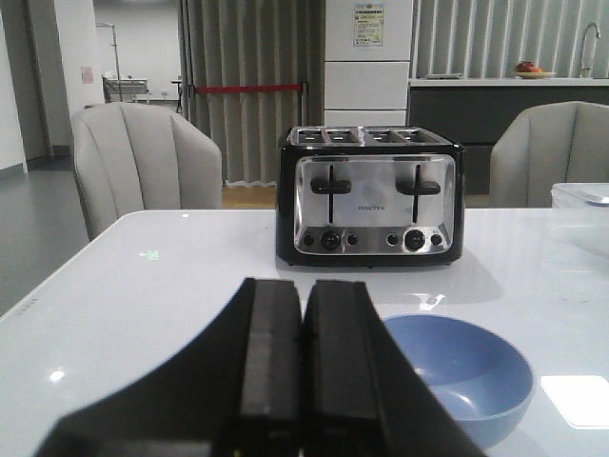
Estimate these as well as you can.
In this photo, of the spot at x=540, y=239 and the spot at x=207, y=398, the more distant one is the spot at x=540, y=239.
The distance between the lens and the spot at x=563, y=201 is 30.6 in.
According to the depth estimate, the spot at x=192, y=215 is 35.5 in from the camera.
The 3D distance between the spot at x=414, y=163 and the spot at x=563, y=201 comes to 13.0 in.
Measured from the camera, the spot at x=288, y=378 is 3.2 in away.
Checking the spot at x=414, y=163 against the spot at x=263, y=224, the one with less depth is the spot at x=414, y=163.
